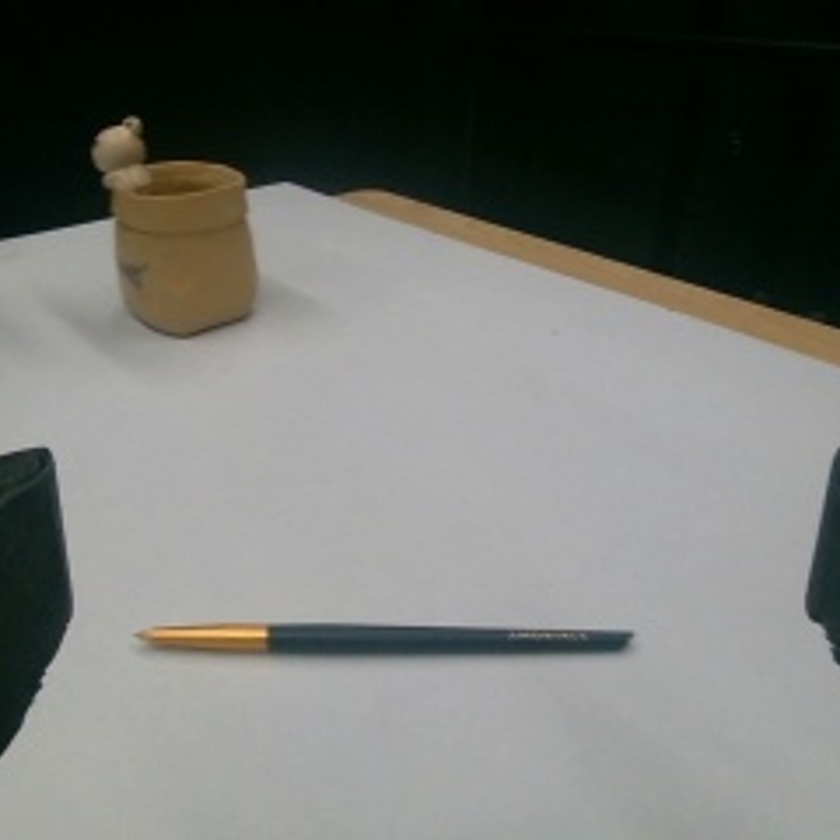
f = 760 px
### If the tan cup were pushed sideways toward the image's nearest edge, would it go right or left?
left

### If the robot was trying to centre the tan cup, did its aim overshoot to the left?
no

